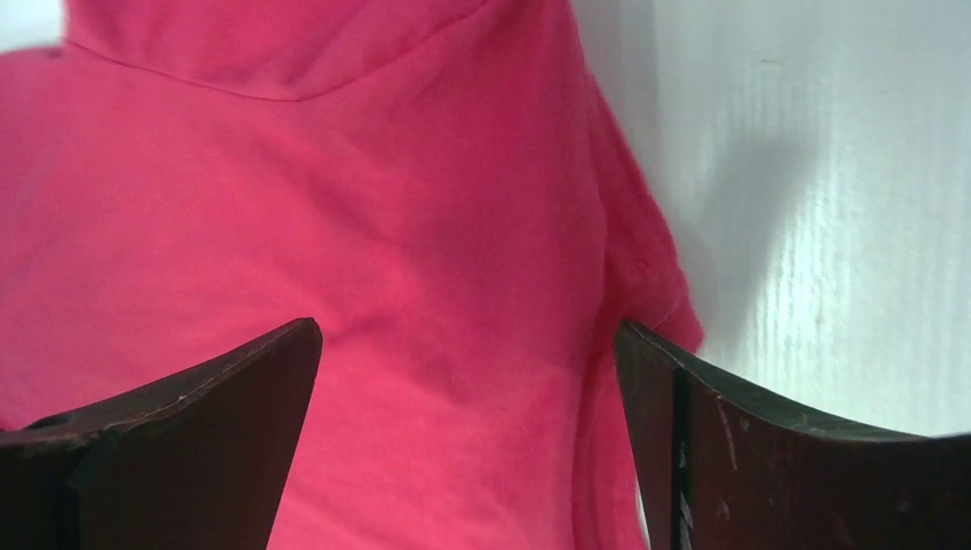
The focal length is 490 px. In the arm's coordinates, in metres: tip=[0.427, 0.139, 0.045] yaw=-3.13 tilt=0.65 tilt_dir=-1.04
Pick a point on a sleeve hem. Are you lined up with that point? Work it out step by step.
Sleeve hem: pixel (641, 251)
Where the gripper would land if lowered vertically: (472, 320)
Gap right in the image: about 0.049 m
Gap up in the image: about 0.025 m
Image right, in the arm's axes = (cos(yaw), sin(yaw)) = (cos(-3.13), sin(-3.13)) = (-1.000, -0.012)
Image up, in the arm's axes = (-sin(yaw), cos(yaw)) = (0.012, -1.000)
Move = gap right * image right + gap up * image up = 0.049 * (-1.000, -0.012) + 0.025 * (0.012, -1.000) = (-0.049, -0.026) m
Goal = tip + move = (0.427, 0.139) + (-0.049, -0.026) = (0.378, 0.113) m
Length of the move = sqrt((-0.049)^2 + (-0.026)^2) = 0.055 m
Lined up (within 0.02 m)? 0.055 >= 0.02, so no
